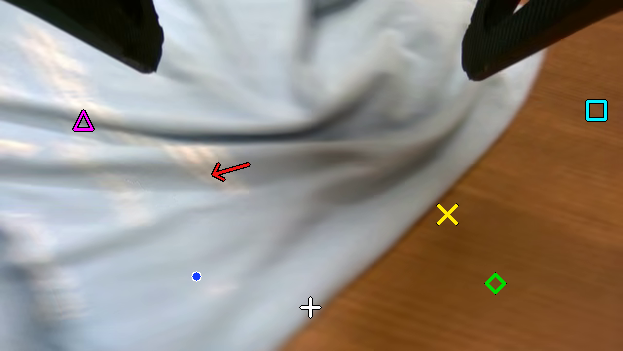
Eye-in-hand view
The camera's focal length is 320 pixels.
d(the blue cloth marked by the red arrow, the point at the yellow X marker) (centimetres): 14.7
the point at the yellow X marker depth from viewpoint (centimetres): 19.2
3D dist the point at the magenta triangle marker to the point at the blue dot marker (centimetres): 13.4
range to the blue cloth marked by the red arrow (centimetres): 20.1
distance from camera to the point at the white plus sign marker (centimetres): 17.7
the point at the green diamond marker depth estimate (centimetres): 18.0
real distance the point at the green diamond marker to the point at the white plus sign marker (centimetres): 10.6
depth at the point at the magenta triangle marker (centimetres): 21.3
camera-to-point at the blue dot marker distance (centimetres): 18.2
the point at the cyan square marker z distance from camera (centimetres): 21.3
